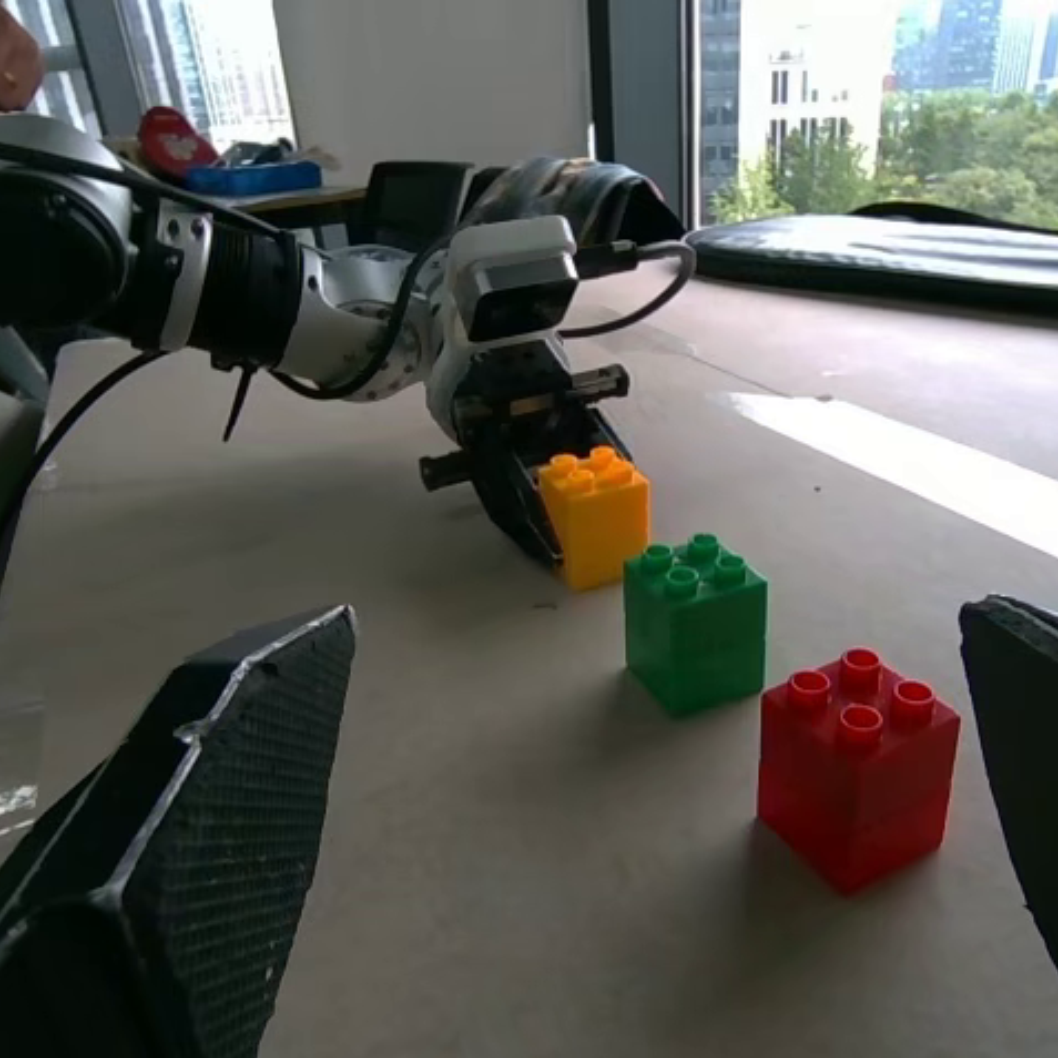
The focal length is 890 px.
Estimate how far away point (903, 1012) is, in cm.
16.3
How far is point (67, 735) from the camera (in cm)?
26.0
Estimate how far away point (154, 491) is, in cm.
41.4
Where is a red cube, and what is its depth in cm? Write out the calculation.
Position in the image: (859, 766)
Opposite edges: (852, 893), (863, 649)
Apparent size = √((863 − 852)² + (893 − 649)²) = 244 px
True size ≈ 5.3 cm
Depth = focal length × true size ÷ apparent size = 890 × 5.3 ÷ 244 = 19.3 cm
